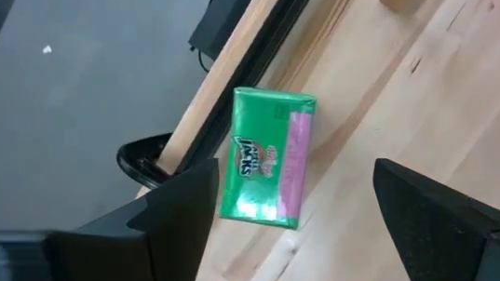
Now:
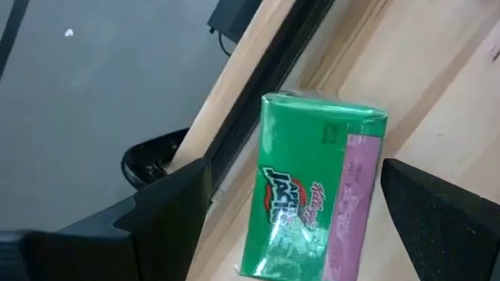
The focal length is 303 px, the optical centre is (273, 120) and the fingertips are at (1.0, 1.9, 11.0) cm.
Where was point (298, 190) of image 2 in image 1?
[258, 151]
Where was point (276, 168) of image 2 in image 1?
[243, 136]
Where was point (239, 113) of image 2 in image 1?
[218, 114]
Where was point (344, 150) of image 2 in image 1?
[288, 123]
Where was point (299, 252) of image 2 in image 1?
[259, 196]
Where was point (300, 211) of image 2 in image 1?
[260, 166]
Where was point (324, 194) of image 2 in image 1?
[275, 153]
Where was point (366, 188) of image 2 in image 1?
[303, 148]
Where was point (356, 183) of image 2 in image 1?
[296, 145]
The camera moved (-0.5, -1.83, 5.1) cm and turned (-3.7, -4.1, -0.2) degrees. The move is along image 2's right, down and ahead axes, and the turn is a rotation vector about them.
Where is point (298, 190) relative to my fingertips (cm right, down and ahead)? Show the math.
Same point in image 1: (258, 151)
Lens distortion: small
Without the rotation = (258, 151) rotated by (3.7, 4.1, 0.2) degrees = (280, 131)
Shift in y = 131 − 190 = -59 px
Pixels from centre = 131 − 120 = 11 px
Depth = (focal length × move down − pixels from centre × move ahead) ÷ shift = (303 × (-1.83) − 11 × 5.1) ÷ (-59) = (-554.49 − 56.1) ÷ (-59) = -610.59 ÷ (-59) = 10.3 cm
Right of the camera = (x − centre x) × depth ÷ focal length = (298 − 273) × 10.3 ÷ 303 = 0.8 cm
Down from the camera = (y − centre y) × depth ÷ focal length = (190 − 120) × 10.3 ÷ 303 = 2.4 cm
Offset = (right, down, depth) − fingertips = (0.8, 2.4, 10.3) − (1.0, 1.9, 11.0) = (-0.2, 0.5, -0.7) cm
Is that point where the fingertips would close? yes
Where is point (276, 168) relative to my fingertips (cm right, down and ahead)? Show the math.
Same point in image 1: (243, 136)
Lens distortion: small
Without the rotation = (243, 136) rotated by (3.7, 4.1, 0.2) degrees = (265, 116)
Shift in y = 116 − 168 = -52 px
Pixels from centre = 116 − 120 = -4 px
Depth = (focal length × move down − pixels from centre × move ahead) ÷ shift = (303 × (-1.83) − (-4) × 5.1) ÷ (-52) = (-554.49 − (-20.4)) ÷ (-52) = -534.09 ÷ (-52) = 10.3 cm
Right of the camera = (x − centre x) × depth ÷ focal length = (276 − 273) × 10.3 ÷ 303 = 0.1 cm
Down from the camera = (y − centre y) × depth ÷ focal length = (168 − 120) × 10.3 ÷ 303 = 1.6 cm
Offset = (right, down, depth) − fingertips = (0.1, 1.6, 10.3) − (1.0, 1.9, 11.0) = (-0.9, -0.3, -0.7) cm
Is that point where the fingertips would close? yes
